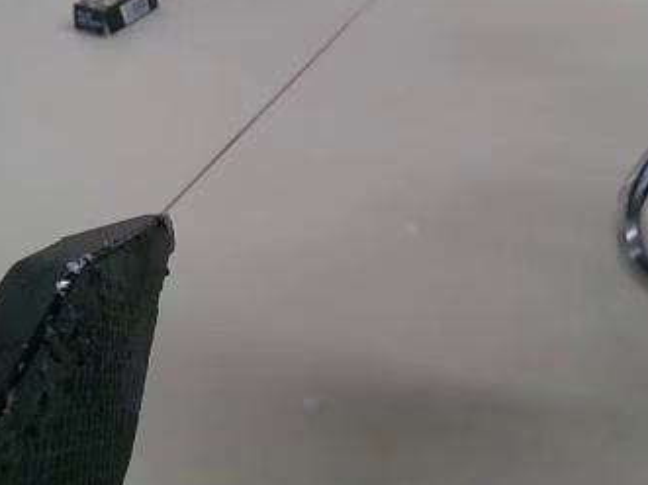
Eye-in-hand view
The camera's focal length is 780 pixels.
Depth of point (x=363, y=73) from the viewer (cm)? 37.7 centimeters
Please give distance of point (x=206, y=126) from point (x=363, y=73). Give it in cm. 8.5 centimeters
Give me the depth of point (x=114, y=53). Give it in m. 0.407 meters
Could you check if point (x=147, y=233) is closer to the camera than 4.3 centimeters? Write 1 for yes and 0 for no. 0
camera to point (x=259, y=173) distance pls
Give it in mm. 315 millimeters
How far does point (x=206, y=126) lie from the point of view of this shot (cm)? 34.3 centimeters
